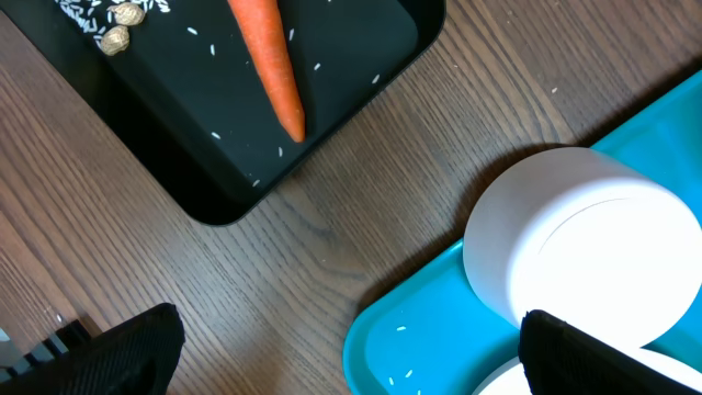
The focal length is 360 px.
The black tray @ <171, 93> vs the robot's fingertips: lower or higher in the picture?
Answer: higher
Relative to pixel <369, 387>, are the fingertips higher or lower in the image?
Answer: higher
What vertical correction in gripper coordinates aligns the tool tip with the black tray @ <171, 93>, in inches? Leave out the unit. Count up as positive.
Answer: 1.2
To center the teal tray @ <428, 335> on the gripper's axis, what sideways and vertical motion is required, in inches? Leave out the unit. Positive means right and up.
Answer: (2.1, -4.7)
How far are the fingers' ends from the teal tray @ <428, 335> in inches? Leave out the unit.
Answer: 6.7
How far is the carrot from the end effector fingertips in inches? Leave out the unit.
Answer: 6.5
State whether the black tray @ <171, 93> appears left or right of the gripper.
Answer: left
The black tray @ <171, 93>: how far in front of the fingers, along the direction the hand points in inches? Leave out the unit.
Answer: 6.8
